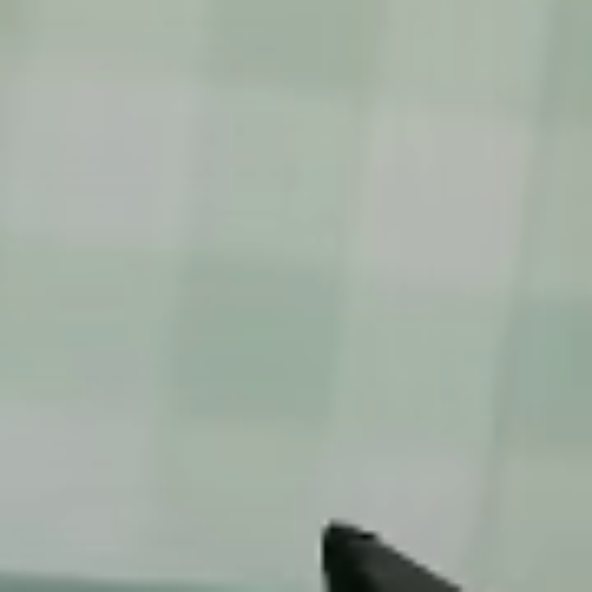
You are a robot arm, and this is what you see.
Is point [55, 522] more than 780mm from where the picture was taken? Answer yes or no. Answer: No.
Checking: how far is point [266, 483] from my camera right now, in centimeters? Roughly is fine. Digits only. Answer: 35
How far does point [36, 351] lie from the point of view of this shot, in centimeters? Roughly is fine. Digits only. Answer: 34
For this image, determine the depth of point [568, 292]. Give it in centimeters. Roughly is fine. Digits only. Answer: 37
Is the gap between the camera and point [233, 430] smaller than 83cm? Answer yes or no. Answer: Yes.
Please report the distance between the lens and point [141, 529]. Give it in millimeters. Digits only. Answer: 345
